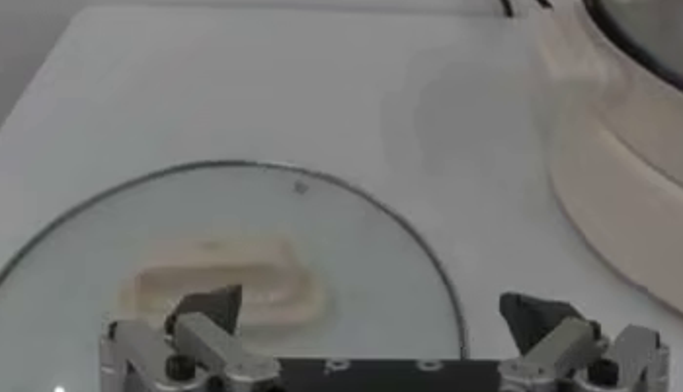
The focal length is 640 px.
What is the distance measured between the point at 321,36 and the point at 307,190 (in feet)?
0.75

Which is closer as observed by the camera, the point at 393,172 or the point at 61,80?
the point at 393,172

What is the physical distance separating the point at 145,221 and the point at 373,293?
0.528 ft

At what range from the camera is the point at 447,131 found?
0.53 metres

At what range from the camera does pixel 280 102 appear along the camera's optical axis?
54.8cm

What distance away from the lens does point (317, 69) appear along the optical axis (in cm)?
58.9

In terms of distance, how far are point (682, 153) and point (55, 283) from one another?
0.37m

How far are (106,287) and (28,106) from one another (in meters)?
0.23

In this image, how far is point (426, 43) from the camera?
629mm

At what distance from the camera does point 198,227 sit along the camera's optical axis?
1.416 feet

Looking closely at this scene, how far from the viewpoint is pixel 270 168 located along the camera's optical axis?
47.7 cm

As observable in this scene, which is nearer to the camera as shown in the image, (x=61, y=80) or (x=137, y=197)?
(x=137, y=197)

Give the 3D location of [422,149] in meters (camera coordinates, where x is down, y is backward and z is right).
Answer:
(-0.038, -0.515, 0.065)

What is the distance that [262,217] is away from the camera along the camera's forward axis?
17.40 inches

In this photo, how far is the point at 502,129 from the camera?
536mm

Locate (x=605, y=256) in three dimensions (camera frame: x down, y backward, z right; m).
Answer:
(0.039, -0.425, 0.173)

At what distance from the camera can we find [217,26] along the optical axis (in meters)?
0.64

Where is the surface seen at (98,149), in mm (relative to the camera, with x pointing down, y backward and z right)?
(-37, -495, -189)

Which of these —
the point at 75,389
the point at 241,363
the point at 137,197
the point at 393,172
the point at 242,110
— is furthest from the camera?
the point at 242,110

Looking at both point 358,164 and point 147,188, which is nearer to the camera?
point 147,188

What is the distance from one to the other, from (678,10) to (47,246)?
0.39 m

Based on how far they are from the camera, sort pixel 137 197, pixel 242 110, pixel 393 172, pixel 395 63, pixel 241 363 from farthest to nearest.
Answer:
pixel 395 63 > pixel 242 110 > pixel 393 172 > pixel 137 197 > pixel 241 363

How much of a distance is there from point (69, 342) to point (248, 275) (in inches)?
4.41
